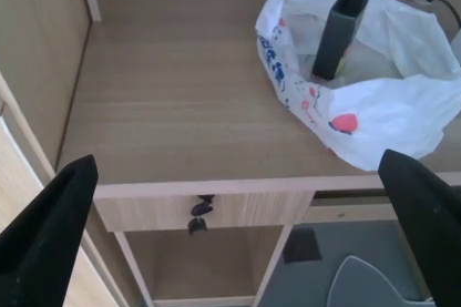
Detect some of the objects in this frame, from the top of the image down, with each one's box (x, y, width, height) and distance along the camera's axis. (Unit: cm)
wooden drawer cabinet: [95, 192, 215, 40], 51.9 cm
black rectangular object: [283, 228, 38, 36], 113.5 cm

